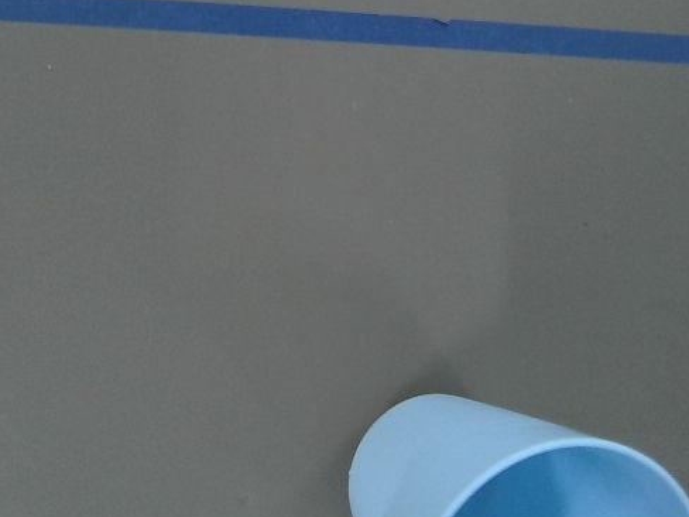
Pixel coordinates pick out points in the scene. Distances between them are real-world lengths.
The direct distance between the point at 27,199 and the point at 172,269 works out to 5.1 centimetres.
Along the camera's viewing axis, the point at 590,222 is 22.9 centimetres out.
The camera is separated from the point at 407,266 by 22.4 centimetres.
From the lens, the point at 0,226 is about 21.1 centimetres away.
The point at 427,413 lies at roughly 20.2 centimetres from the camera.
